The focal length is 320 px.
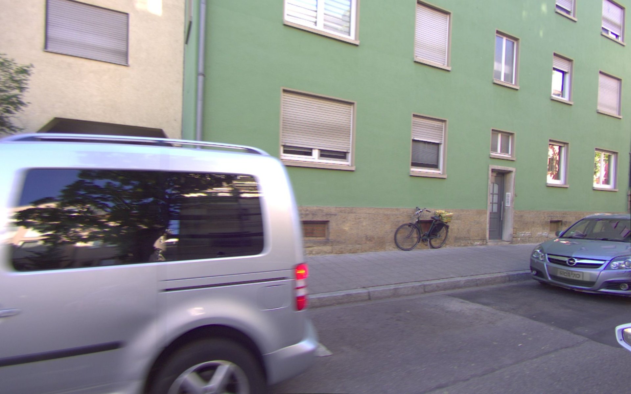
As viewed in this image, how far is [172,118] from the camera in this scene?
8897 millimetres

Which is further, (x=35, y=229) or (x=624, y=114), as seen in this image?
(x=624, y=114)

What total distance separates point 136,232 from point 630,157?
1949 cm

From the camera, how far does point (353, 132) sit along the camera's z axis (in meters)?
7.99

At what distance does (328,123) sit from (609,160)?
13880 millimetres

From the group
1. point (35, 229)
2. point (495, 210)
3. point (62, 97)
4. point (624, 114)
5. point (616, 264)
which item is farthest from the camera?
point (624, 114)

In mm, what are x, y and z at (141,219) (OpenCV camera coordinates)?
(-1141, 125, 2095)

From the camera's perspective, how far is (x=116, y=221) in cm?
220

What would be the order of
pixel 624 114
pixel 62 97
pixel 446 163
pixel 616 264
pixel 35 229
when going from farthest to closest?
pixel 624 114 → pixel 446 163 → pixel 62 97 → pixel 616 264 → pixel 35 229

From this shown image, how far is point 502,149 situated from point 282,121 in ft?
27.4

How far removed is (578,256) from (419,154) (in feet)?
14.8

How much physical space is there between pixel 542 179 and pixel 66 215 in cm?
1363

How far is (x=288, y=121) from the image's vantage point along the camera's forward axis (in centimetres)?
732

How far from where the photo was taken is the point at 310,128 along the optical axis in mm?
7539

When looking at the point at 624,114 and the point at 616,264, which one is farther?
the point at 624,114

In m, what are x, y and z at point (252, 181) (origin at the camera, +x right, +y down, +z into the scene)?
(-0.45, -0.12, 2.19)

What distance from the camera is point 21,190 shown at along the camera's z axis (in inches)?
68.7

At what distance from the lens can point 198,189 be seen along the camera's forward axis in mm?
2018

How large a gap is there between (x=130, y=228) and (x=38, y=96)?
26.0 feet

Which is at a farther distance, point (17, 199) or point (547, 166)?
point (547, 166)

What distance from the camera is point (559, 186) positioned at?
39.9 ft

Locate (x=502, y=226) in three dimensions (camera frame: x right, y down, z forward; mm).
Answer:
(6243, 873, 10934)

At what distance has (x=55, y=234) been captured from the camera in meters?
1.88
